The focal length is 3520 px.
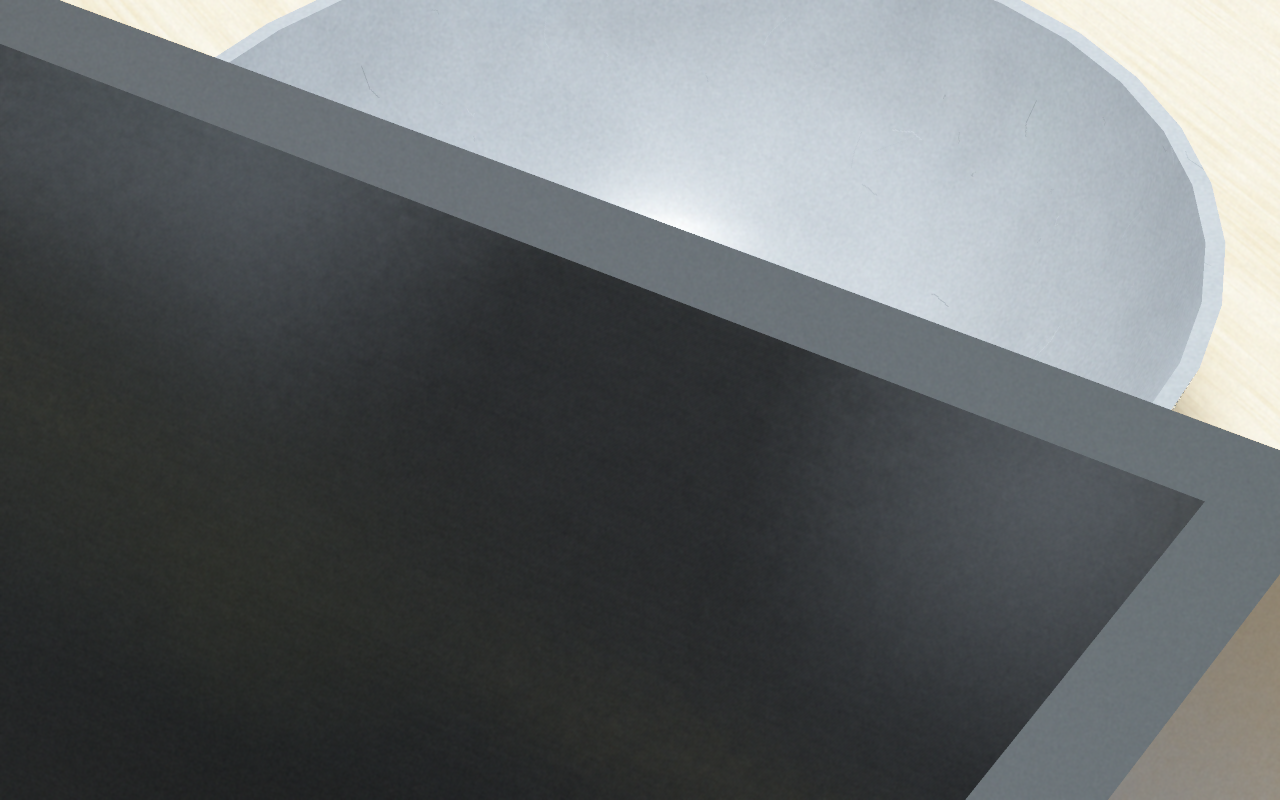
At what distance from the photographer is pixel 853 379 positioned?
326 millimetres

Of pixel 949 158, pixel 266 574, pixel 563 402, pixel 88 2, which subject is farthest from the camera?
pixel 88 2

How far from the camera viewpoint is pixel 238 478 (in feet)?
1.29

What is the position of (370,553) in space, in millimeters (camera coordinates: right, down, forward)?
(-30, 17, 386)

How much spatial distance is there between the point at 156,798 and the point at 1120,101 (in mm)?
210

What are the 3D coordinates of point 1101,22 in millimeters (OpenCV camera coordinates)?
(88, -72, 673)

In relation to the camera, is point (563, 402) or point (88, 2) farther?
point (88, 2)

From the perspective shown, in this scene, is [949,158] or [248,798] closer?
[248,798]

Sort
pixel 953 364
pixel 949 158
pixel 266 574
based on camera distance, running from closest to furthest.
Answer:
1. pixel 953 364
2. pixel 266 574
3. pixel 949 158

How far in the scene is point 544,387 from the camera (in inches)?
13.88

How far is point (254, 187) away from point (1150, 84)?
32.7 centimetres

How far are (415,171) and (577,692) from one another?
0.06m

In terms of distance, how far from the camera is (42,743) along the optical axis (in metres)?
0.45

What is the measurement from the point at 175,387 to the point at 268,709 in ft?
0.15

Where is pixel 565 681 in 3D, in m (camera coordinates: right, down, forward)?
(-0.008, 0.030, 0.379)

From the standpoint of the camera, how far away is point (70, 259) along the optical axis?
387 mm

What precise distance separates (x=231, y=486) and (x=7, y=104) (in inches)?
1.96

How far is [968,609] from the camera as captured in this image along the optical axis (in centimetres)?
33.5

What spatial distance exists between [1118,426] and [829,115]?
292 millimetres

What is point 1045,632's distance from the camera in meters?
0.33

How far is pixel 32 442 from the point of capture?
0.41 m

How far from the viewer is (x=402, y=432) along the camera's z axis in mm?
370

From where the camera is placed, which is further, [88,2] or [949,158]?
[88,2]
